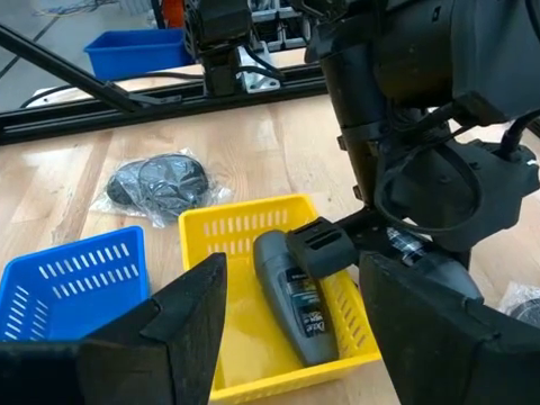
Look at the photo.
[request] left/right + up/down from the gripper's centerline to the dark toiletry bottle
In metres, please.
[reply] right 0.017; down 0.102
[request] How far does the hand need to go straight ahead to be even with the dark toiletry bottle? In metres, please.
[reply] 0.135
